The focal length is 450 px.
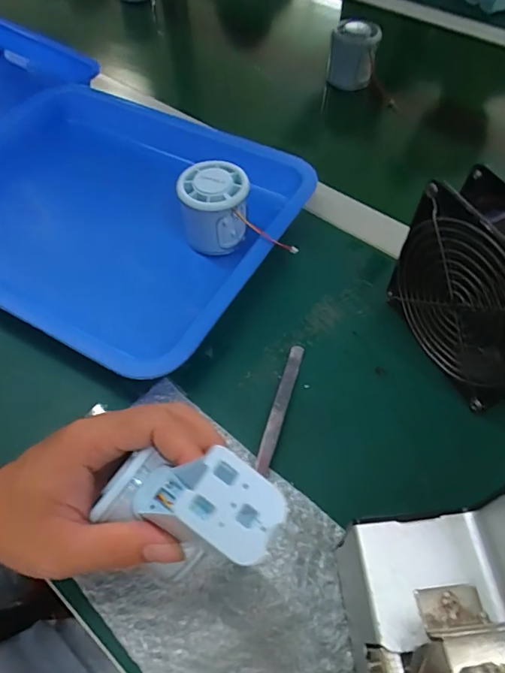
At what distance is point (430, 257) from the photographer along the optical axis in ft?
0.966

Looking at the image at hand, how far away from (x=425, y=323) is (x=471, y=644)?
0.695 ft

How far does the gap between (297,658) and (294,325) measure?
0.213m

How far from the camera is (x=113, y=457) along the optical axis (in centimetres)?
23.1

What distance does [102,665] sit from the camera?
1.256 ft

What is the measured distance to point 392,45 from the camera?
2.401 ft

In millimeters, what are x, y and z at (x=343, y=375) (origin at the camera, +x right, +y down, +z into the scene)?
(67, 29, 334)

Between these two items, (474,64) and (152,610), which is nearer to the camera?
(152,610)

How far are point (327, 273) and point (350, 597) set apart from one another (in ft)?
0.762

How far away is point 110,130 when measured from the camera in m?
0.483

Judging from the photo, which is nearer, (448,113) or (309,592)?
(309,592)

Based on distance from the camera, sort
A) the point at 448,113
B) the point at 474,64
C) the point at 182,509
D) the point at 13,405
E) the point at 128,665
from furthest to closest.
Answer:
the point at 448,113 → the point at 474,64 → the point at 13,405 → the point at 128,665 → the point at 182,509

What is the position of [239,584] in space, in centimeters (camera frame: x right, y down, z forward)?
(-0.7, 13.9, 25.1)

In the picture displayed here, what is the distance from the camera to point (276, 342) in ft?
1.127

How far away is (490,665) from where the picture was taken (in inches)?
6.01

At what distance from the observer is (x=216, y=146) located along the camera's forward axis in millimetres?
444

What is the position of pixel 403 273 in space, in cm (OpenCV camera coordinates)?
(10.9, -4.6, 32.7)

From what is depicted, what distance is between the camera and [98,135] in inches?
19.65

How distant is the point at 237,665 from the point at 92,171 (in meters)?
0.525

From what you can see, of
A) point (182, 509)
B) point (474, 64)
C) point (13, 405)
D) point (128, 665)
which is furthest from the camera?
point (474, 64)

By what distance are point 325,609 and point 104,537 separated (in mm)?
128

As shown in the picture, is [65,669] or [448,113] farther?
[448,113]

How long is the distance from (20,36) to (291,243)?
502 millimetres
